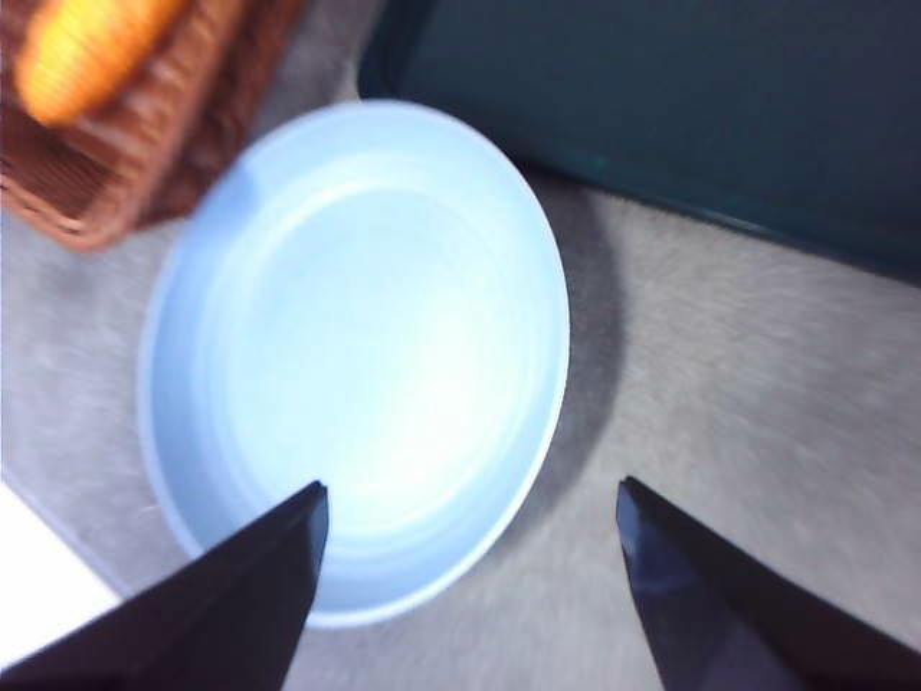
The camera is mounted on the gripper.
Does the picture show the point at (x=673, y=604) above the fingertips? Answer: No.
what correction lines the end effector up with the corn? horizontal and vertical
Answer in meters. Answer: The move is 0.192 m left and 0.091 m up.
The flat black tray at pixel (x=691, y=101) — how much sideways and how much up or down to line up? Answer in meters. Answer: 0.075 m right and 0.069 m up in the gripper's frame.
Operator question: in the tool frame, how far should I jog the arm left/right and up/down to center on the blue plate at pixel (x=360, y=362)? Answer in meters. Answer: Aligning the claw with the blue plate at pixel (x=360, y=362) in the gripper's frame takes 0.047 m left and 0.033 m down.
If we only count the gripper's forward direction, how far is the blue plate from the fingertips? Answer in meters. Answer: Around 0.147 m forward.
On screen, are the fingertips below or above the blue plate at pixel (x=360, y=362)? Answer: The fingertips appear below the blue plate at pixel (x=360, y=362) in the picture.
